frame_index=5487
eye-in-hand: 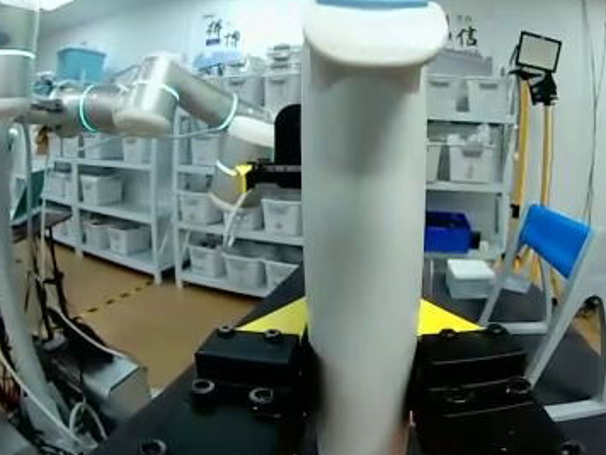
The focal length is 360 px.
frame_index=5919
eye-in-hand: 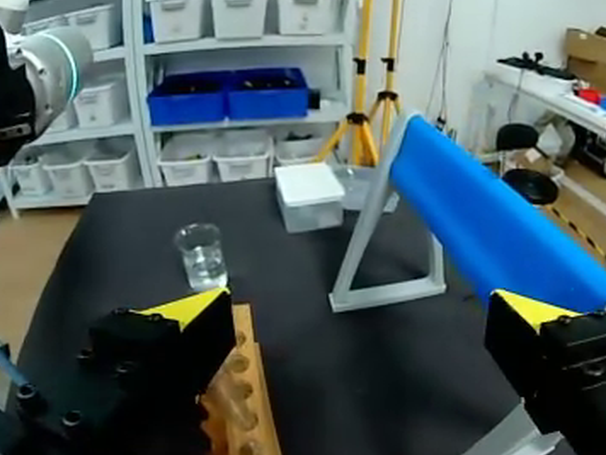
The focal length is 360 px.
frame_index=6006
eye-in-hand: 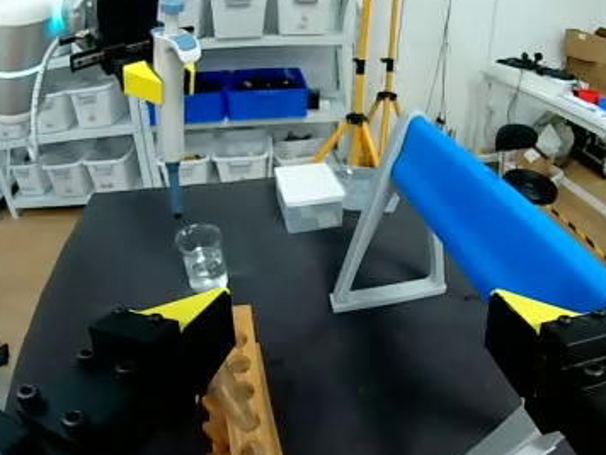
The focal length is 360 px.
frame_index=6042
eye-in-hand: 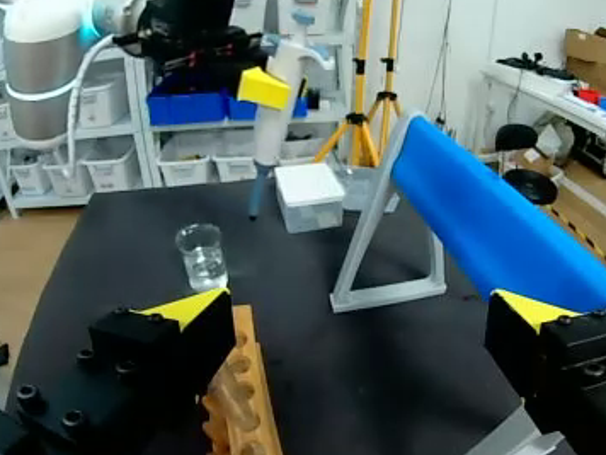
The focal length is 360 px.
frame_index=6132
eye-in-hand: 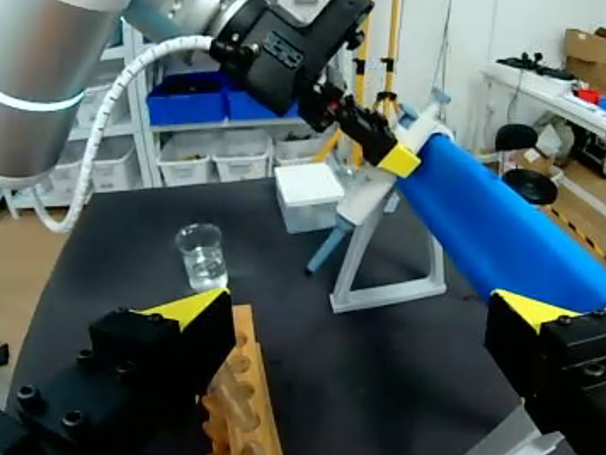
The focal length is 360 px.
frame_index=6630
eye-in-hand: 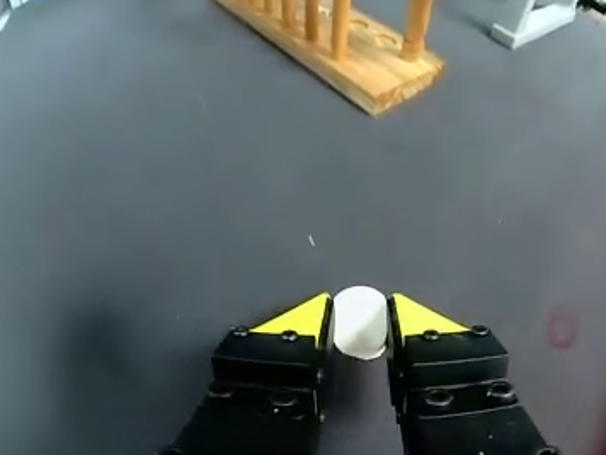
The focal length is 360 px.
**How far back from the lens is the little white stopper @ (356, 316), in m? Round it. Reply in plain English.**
The depth is 0.1 m.

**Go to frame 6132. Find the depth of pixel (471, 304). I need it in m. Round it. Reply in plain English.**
Pixel (471, 304) sits about 0.5 m away.

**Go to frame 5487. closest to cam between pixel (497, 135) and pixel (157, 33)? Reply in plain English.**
That's pixel (497, 135).

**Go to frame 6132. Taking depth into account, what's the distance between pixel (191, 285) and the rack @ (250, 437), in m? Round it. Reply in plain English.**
0.3 m

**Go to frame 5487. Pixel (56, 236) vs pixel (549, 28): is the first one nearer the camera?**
no

